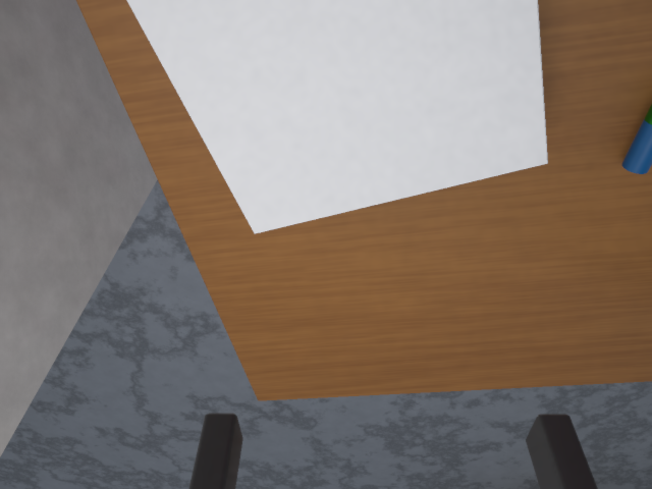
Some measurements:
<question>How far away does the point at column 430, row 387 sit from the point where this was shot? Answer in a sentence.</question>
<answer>Measured from the camera, the point at column 430, row 387 is 583 mm away.</answer>
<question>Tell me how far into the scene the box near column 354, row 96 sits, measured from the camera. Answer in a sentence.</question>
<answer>The camera's distance to the box near column 354, row 96 comes out to 298 mm.</answer>
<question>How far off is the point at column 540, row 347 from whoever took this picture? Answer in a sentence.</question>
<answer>From the look of it, the point at column 540, row 347 is 526 mm from the camera.</answer>
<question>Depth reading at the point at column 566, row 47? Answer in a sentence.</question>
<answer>The point at column 566, row 47 sits 327 mm from the camera.</answer>
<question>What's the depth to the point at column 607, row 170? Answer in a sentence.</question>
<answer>Seen from the camera, the point at column 607, row 170 lies at a depth of 384 mm.</answer>
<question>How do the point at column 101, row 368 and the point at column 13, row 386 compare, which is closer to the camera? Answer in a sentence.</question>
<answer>Comparing the point at column 101, row 368 and the point at column 13, row 386, the smaller distance from the camera belongs to the point at column 13, row 386.</answer>
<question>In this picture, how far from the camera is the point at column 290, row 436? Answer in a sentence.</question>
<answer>Seen from the camera, the point at column 290, row 436 lies at a depth of 2305 mm.</answer>
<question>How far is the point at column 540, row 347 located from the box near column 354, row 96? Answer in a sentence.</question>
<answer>The distance of the point at column 540, row 347 from the box near column 354, row 96 is about 369 mm.</answer>
